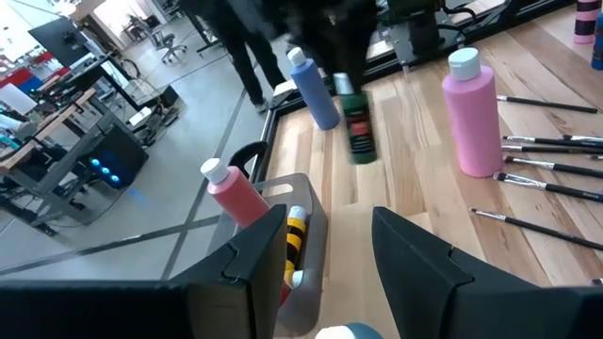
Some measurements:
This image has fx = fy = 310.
Prompt: Seen from the camera, which direction should I sweep my arm to get from the small red bottle near (231, 189) over to the white cap near (464, 59): left or right?
Response: right

Prompt: Suppose I flip the picture like a mirror. Where does the small red bottle near (231, 189) land relative to the white cap near (464, 59): left or right?
Response: right

